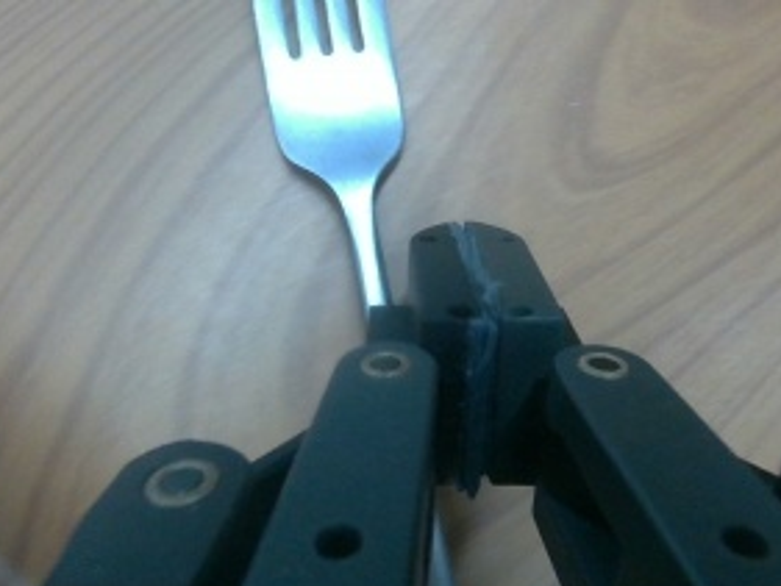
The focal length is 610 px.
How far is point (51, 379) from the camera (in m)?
0.10
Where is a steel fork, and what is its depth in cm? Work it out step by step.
Location: (334, 84)
Endpoints: (288, 157), (401, 139)
Span in pixels = sqrt((401 - 288)**2 + (157 - 139)**2) = 114 px
Real span ~ 2.1 cm
Depth = focal length * real span / span in pixels = 610 * 2.1 / 114 = 11.2 cm
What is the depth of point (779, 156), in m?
0.12
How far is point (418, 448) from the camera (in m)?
0.07
